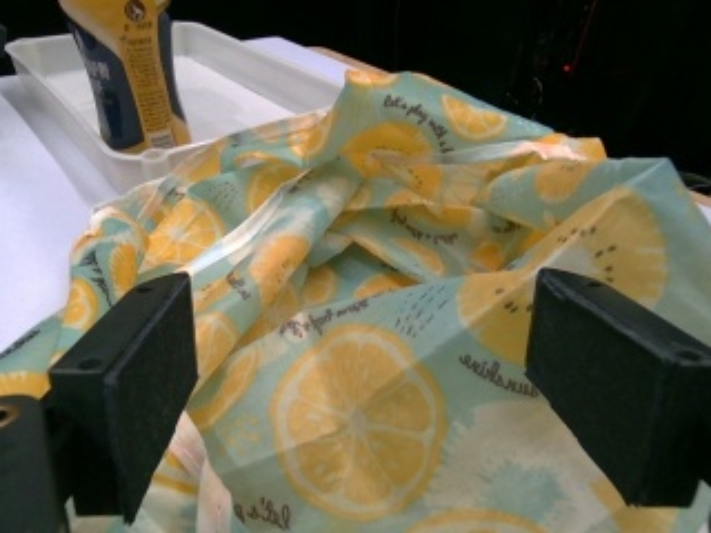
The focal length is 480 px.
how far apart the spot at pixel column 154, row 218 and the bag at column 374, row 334 17.1 cm
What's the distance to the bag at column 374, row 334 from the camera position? 13.3 cm
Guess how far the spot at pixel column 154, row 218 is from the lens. 25.4 cm
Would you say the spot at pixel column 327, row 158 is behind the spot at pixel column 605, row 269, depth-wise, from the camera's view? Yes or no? Yes
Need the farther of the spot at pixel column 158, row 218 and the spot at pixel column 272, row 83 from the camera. The spot at pixel column 272, row 83
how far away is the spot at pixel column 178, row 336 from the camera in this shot 9.1 cm
